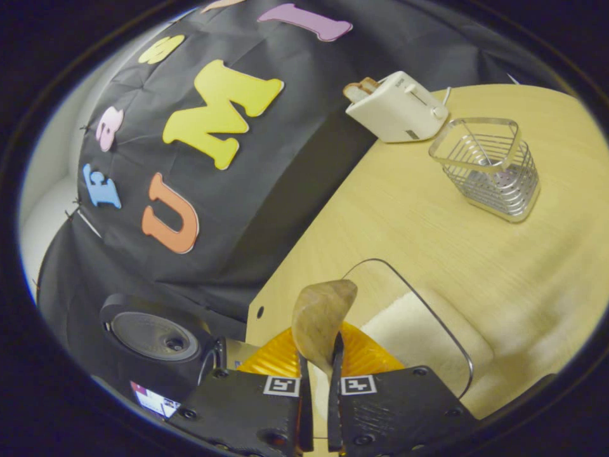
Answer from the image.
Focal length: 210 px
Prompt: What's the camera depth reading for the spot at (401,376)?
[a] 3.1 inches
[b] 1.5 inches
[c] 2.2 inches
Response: c

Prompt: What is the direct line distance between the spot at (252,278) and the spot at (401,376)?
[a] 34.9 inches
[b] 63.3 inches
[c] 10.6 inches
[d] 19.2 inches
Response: a

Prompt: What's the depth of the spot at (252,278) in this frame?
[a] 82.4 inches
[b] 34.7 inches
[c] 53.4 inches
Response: b

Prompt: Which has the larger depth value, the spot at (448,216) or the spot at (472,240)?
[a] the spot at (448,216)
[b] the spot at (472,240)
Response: a

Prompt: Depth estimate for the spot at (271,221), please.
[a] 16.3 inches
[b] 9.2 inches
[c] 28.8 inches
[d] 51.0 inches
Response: c

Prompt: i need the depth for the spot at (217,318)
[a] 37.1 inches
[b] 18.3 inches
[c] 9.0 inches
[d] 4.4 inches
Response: a

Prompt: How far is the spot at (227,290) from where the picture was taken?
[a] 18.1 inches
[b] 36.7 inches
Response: b

